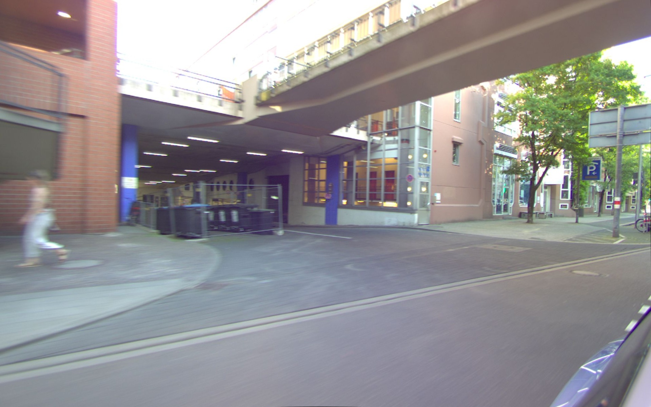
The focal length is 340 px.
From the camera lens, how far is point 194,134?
53.8 feet

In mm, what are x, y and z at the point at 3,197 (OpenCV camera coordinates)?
(-8754, -62, 9276)

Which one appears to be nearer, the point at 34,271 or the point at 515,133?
the point at 34,271

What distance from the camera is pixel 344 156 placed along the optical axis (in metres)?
23.6

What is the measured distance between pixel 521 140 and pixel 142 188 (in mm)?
48918

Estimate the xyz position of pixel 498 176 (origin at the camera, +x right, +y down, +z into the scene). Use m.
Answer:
(12.58, -1.59, 23.87)

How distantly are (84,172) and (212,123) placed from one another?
580cm

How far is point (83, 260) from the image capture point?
6545mm

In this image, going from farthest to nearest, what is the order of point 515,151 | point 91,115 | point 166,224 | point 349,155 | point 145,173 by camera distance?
point 145,173 > point 515,151 > point 349,155 > point 166,224 > point 91,115

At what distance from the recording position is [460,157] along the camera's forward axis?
20634 millimetres

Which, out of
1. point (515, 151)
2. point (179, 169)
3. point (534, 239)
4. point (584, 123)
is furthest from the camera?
point (179, 169)

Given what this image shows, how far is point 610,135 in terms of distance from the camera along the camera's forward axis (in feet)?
48.8

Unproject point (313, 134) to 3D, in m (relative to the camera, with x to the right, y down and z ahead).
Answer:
(-0.42, -3.23, 17.43)

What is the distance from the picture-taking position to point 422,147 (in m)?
21.3

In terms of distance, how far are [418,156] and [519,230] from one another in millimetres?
5798

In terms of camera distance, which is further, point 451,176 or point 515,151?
point 515,151

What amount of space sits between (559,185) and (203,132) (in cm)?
3105

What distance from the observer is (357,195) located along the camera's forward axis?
25846mm

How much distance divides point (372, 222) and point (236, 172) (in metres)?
21.2

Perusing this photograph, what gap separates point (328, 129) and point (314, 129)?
26.9 inches

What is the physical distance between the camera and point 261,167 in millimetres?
32126

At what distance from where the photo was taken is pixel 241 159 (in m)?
27.8

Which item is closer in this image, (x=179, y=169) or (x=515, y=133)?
(x=515, y=133)
